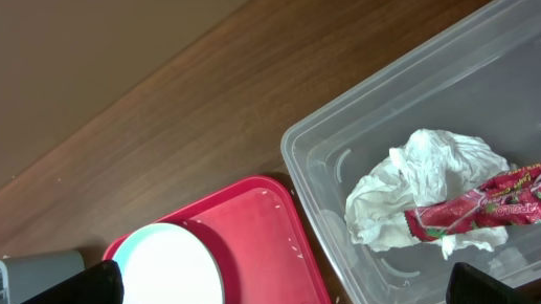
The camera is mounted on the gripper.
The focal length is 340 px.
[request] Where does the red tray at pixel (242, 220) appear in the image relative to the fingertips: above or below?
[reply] Above
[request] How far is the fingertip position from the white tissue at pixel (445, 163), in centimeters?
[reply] 27.1 cm
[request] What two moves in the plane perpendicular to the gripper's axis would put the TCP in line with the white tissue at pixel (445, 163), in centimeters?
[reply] 14.9 cm right / 6.9 cm down
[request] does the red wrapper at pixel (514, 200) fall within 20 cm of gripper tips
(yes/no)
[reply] No
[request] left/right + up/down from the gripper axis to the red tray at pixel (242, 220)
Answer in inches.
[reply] 2.1 in left / 7.0 in down
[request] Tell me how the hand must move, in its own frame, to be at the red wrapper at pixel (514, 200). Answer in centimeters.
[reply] 19.9 cm right / 8.8 cm down / 17.9 cm forward
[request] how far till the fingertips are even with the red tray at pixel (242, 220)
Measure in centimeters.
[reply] 27.3 cm
